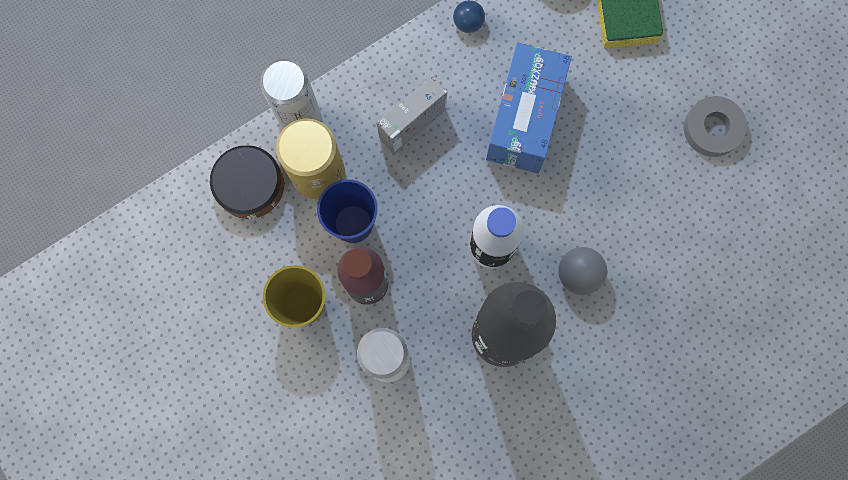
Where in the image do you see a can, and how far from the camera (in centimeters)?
(247, 182), 111.0 centimeters

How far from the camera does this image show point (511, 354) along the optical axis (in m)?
0.915

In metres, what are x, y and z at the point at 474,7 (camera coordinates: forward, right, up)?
(1.144, 0.062, 0.284)

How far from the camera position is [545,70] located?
109.3 cm

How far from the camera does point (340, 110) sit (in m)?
1.162

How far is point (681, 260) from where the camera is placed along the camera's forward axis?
112.5 centimetres

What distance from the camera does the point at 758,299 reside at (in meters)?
1.116

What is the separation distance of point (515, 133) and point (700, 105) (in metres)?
0.243

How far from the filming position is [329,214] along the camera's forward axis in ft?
3.607

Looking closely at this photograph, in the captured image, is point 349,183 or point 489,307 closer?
point 489,307

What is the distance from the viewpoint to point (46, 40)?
213.0 cm

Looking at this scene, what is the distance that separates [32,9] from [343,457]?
5.055 feet

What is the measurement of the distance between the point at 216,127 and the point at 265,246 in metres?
1.029

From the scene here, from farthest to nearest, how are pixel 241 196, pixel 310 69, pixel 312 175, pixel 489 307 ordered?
pixel 310 69, pixel 241 196, pixel 312 175, pixel 489 307

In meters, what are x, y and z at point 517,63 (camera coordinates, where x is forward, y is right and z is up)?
(1.095, 0.109, 0.207)

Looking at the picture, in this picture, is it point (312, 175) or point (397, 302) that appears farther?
point (397, 302)

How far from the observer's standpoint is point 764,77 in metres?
1.166

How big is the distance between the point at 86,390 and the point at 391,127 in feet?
1.556
